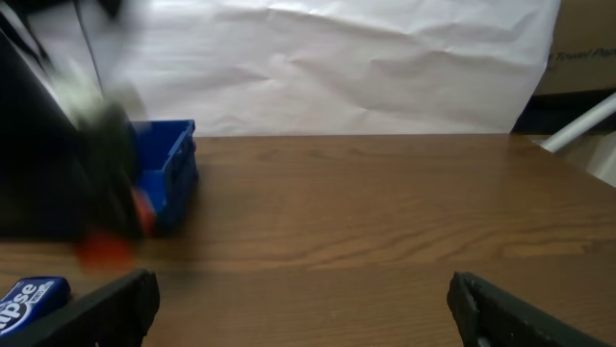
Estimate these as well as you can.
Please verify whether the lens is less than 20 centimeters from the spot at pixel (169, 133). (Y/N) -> N
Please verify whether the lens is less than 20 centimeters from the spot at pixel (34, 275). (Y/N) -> N
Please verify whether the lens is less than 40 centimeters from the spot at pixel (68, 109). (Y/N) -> Y
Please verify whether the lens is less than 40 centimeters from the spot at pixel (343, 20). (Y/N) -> N
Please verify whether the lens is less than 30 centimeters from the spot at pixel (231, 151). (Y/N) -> N
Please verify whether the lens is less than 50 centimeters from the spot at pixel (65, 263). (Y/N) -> Y
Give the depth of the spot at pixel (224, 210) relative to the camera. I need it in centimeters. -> 41.1 centimeters
